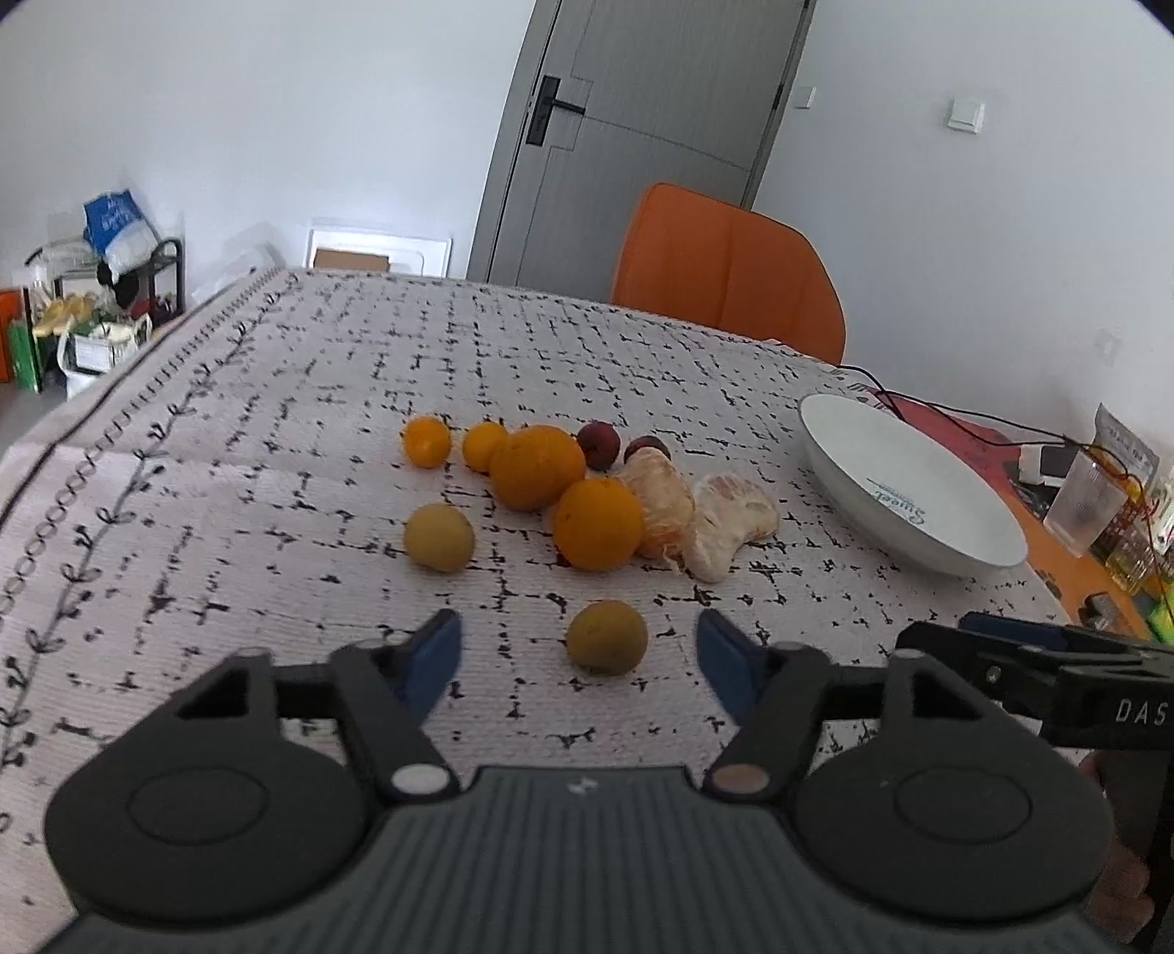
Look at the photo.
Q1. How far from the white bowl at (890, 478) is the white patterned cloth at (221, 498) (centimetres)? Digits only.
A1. 44

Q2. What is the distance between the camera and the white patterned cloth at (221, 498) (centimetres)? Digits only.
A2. 20

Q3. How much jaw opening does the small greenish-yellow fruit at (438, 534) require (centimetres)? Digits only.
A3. 3

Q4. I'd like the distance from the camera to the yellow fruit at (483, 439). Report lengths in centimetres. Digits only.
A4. 26

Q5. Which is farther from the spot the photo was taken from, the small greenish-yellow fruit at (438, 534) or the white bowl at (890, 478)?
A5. white bowl

